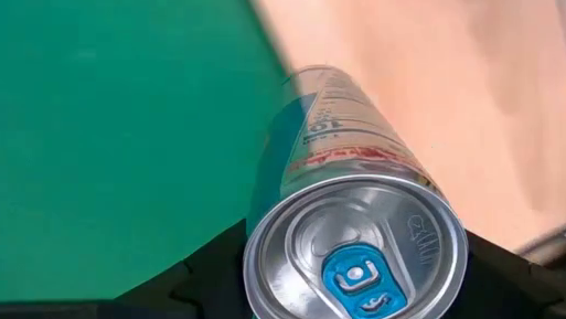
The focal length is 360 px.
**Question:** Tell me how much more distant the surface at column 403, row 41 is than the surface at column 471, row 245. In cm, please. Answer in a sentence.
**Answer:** Behind the surface at column 471, row 245, at a greater camera distance, sits the surface at column 403, row 41, by 13.5 centimeters.

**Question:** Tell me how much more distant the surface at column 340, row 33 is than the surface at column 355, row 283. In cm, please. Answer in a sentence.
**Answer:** Behind the surface at column 355, row 283, at a greater camera distance, sits the surface at column 340, row 33, by 13.4 centimeters.

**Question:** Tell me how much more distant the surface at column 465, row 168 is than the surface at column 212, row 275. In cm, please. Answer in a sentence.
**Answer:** Behind the surface at column 212, row 275, at a greater camera distance, sits the surface at column 465, row 168, by 16.9 centimeters.

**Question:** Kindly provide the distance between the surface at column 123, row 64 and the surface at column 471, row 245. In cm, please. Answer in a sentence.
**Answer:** Measured in 3D, the distance from the surface at column 123, row 64 to the surface at column 471, row 245 is 24.7 centimeters.

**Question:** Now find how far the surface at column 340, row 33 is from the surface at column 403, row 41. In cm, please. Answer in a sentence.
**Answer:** The estimated distance from the surface at column 340, row 33 to the surface at column 403, row 41 is 3.9 centimeters.

